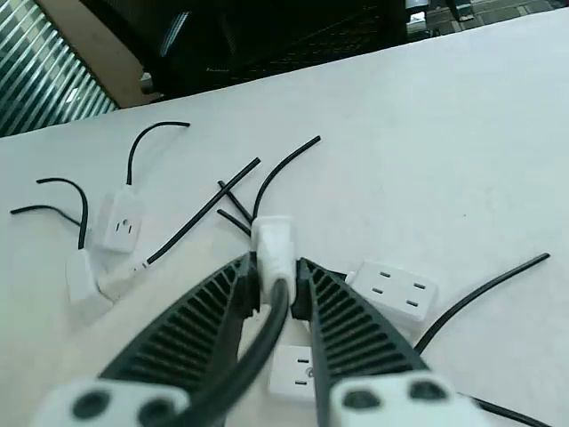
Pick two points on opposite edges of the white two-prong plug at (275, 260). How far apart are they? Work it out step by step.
True span ≈ 1.3 cm
Edge pixels: (257, 262), (296, 259)
Span in the image = √((296 − 257)² + (262 − 259)²) = 39 px
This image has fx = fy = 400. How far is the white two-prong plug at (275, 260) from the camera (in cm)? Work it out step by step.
Depth = focal length × true span ÷ span in the image = 400 × 1.3 ÷ 39 = 13.3 cm
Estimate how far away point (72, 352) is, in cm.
30.0
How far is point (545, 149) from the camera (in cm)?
29.5
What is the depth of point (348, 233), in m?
0.296
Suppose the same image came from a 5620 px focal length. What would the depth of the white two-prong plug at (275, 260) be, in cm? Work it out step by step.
Depth = focal length × true span ÷ span in the image = 5620 × 1.3 ÷ 39 = 187.3 cm
